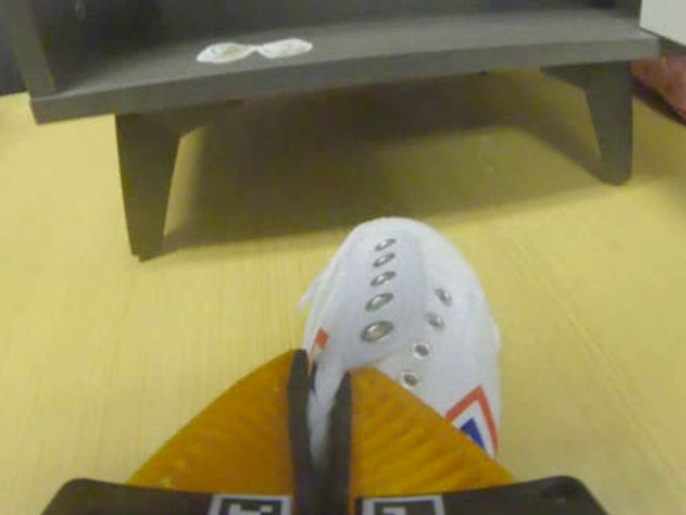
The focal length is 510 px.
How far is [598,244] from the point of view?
0.932ft

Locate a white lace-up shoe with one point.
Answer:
[408, 319]

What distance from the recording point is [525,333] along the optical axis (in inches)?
9.61

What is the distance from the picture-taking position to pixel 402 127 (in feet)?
1.307

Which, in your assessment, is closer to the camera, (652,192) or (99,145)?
(652,192)

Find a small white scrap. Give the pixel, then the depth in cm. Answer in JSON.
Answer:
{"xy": [240, 51], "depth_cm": 23.9}

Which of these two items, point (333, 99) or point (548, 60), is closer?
point (548, 60)

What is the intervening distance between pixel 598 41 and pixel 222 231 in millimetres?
257

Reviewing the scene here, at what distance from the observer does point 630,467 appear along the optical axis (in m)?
0.181

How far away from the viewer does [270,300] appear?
0.275 meters

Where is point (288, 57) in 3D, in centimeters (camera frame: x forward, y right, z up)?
(22.6, -2.6, 10.8)

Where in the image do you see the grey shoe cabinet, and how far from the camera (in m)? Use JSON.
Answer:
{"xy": [314, 29], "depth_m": 0.263}

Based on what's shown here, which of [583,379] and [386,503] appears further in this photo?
[583,379]

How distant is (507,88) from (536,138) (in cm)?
9.7

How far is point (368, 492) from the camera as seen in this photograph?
9.1 cm

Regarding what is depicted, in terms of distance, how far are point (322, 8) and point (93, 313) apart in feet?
0.874

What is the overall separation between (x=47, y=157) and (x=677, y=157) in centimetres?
54.6

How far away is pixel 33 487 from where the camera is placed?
0.184m

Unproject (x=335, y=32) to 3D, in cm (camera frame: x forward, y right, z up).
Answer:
(25.7, -0.4, 14.1)

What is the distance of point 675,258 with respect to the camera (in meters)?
0.269
